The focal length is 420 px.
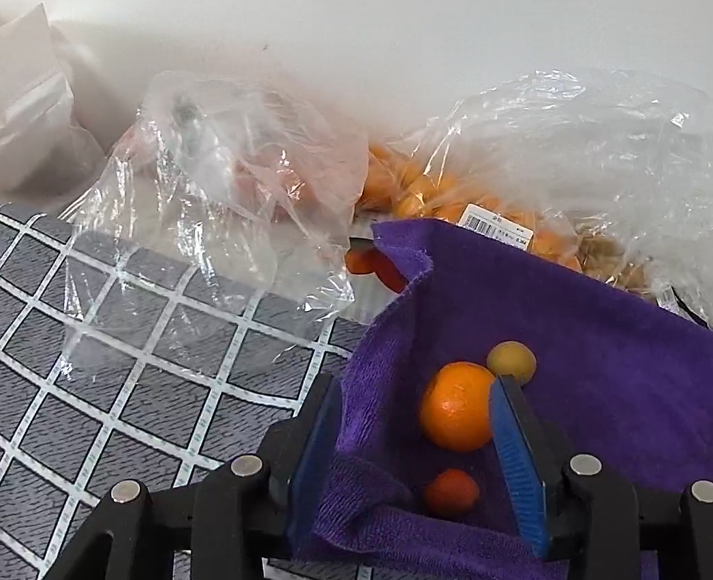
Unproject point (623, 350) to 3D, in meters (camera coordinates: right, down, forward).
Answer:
(0.201, 0.048, 0.270)

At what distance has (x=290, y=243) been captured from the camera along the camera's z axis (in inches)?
9.28

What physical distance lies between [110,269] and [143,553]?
19.6 cm

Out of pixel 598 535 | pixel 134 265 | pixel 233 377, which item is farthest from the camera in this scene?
pixel 134 265

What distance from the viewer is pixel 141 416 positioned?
0.171 metres

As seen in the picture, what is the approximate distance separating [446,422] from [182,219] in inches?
7.23

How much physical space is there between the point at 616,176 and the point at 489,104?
0.460 ft

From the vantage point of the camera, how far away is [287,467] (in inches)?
3.13

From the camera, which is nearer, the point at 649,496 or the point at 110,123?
the point at 649,496

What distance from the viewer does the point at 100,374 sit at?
17.8 centimetres

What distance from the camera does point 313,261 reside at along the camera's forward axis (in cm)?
22.6

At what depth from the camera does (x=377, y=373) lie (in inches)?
6.89

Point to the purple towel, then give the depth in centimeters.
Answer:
(593, 324), 27.4 centimeters

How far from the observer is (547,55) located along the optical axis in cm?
30.4

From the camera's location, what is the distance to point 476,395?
0.171m

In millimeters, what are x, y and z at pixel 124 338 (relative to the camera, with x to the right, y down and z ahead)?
(-123, 25, 195)

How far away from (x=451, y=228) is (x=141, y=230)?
200 mm

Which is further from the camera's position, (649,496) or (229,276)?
(229,276)
